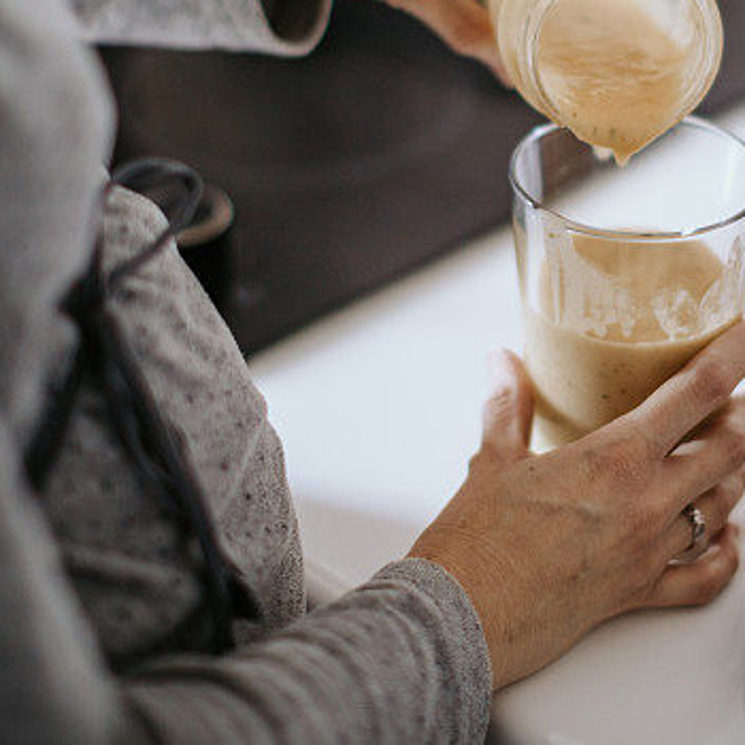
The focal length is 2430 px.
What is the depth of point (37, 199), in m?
0.61
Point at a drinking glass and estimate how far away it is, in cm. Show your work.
Location: (626, 262)
Edge pixels: (537, 445), (694, 118)
Span in the image = sqrt((694 - 537)^2 + (445 - 118)^2) = 363 px
Real span: about 12.6 cm
Depth = focal length * real span / span in the image = 2430 * 12.6 / 363 = 84.3 cm
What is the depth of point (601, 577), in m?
0.79
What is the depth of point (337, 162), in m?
1.08
